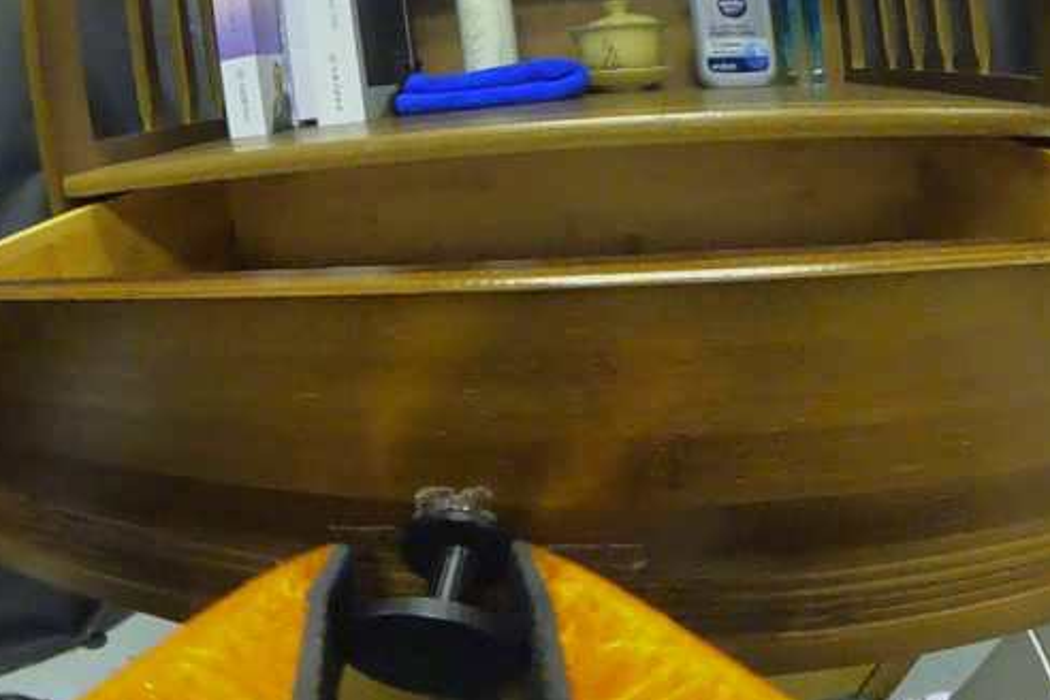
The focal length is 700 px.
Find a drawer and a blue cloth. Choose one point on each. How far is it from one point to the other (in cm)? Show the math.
Drawer: at (869, 385), depth ≈ 11.8 cm
Blue cloth: at (528, 80), depth ≈ 47.3 cm
Gap across the image ≈ 18.8 cm
Depth gap = 47.3 - 11.8 = 35.5 cm
Total distance = √(gap across the image² + depth gap²) = √(18.8² + 35.5²) = 40.2 cm
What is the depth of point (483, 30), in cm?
51.5
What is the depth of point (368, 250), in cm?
42.9
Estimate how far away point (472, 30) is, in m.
0.519
